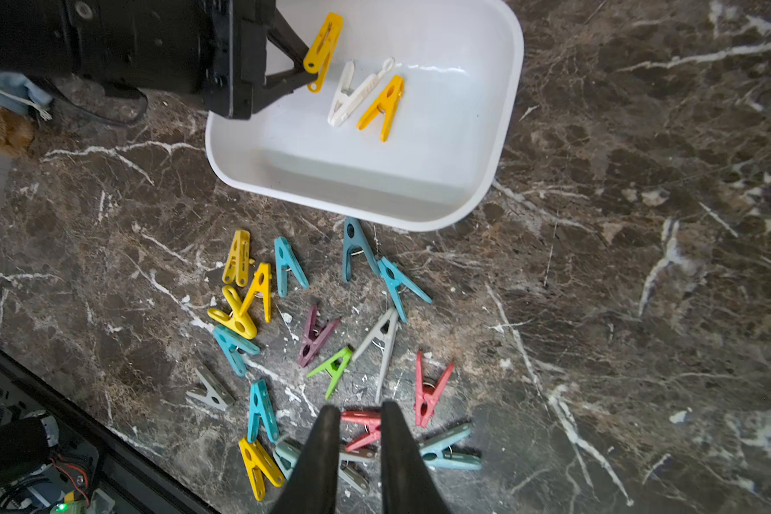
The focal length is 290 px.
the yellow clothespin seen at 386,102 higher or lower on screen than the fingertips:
higher
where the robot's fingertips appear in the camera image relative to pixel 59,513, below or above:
above
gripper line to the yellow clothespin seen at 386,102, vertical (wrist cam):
up by 8.7 centimeters
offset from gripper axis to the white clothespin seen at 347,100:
left by 1.3 centimeters, up by 8.8 centimeters
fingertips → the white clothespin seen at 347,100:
25.8 centimeters
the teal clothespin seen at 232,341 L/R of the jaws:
left
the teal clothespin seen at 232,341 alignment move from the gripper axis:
left by 13.2 centimeters, down by 12.0 centimeters
